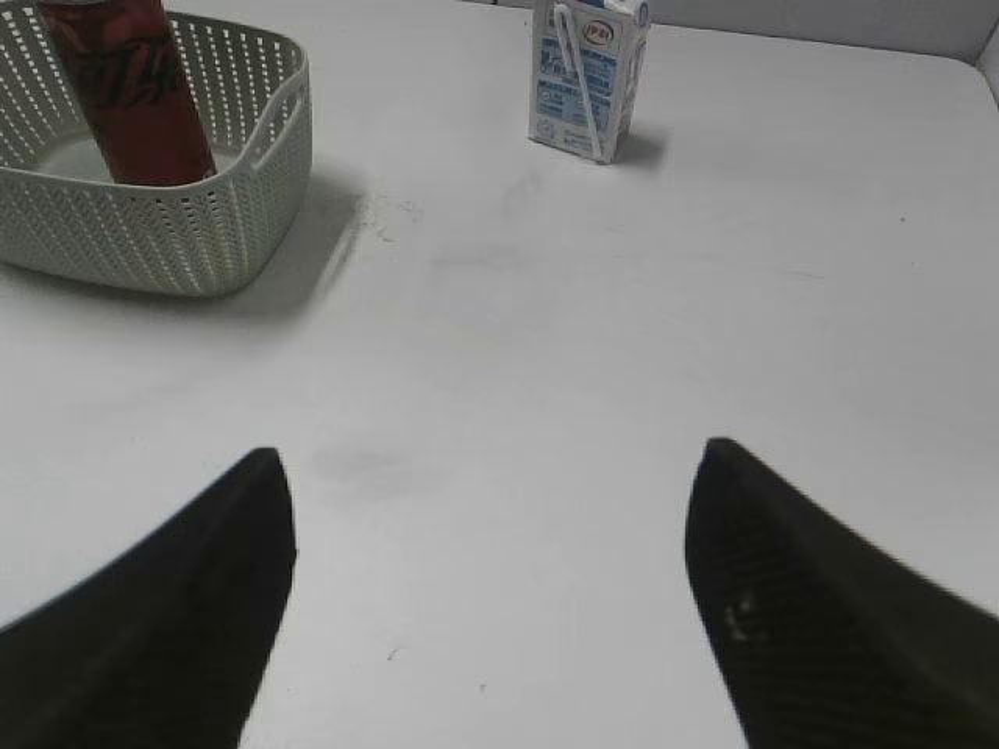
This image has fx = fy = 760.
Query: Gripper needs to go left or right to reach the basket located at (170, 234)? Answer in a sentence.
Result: Compared with the jaws, the basket located at (170, 234) is off to the left.
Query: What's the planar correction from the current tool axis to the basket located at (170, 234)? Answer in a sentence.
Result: The sideways and vertical offset from the gripper's axis to the basket located at (170, 234) is 15.7 cm to the left and 3.5 cm down.
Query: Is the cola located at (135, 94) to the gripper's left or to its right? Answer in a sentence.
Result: To bring the tool in line with the cola located at (135, 94), nudge it left.
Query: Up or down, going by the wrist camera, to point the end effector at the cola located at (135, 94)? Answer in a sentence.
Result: To point right at the cola located at (135, 94), the image-frame shift for the gripper is up.
